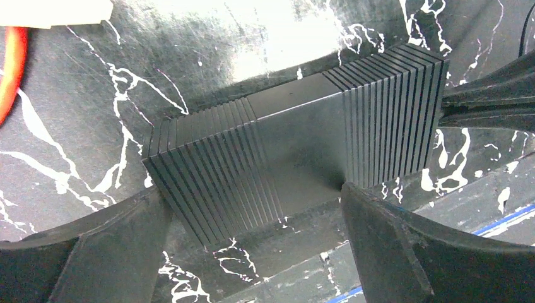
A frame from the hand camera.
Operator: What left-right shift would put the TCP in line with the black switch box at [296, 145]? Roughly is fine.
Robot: right: 0.02 m
